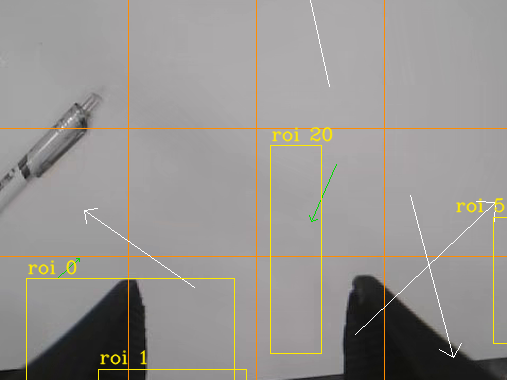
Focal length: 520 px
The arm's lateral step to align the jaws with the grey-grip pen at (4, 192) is 13.6 cm left.
